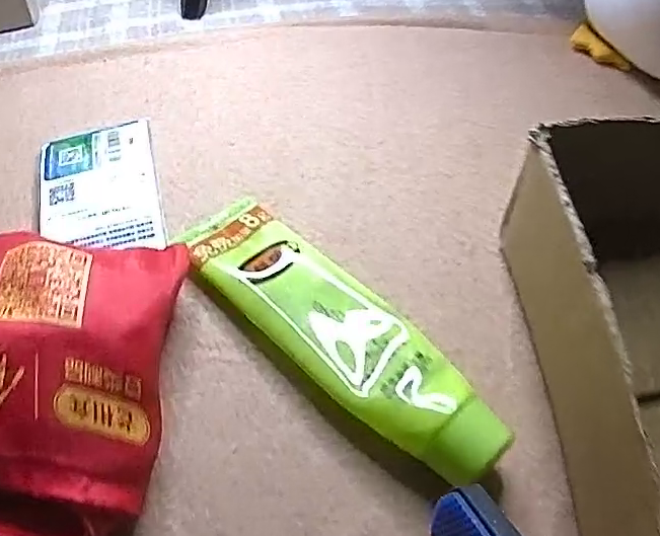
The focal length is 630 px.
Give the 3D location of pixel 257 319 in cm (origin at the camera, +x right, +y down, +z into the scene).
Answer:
(-2.8, 2.0, 23.5)

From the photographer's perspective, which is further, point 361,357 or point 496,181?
point 496,181

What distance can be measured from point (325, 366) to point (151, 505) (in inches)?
3.11

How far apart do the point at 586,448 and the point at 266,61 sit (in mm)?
259

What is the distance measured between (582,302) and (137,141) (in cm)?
21.7

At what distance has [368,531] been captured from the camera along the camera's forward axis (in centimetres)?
20.1

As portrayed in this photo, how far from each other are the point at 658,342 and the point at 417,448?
0.123 meters

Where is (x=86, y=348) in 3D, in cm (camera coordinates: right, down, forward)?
(-7.7, 2.6, 18.9)

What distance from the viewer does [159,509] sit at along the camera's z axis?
0.657 ft

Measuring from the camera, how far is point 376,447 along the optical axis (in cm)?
21.9

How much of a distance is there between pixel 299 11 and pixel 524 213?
21.9 cm

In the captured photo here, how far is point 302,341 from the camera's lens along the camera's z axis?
228 millimetres

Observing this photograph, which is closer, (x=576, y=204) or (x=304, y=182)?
(x=576, y=204)

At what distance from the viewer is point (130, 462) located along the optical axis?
188mm

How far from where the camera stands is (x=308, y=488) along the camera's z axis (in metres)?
0.209

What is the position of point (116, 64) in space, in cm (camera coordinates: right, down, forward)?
(-12.1, -12.3, 34.2)

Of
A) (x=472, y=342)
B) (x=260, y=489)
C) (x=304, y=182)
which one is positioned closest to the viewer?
(x=260, y=489)

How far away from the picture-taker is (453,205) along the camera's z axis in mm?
284

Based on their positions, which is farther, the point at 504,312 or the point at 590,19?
the point at 590,19

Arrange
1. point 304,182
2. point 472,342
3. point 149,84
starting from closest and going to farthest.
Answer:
1. point 472,342
2. point 304,182
3. point 149,84

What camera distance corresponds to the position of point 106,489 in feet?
0.590

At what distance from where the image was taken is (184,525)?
198 mm

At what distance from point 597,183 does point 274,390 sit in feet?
0.521
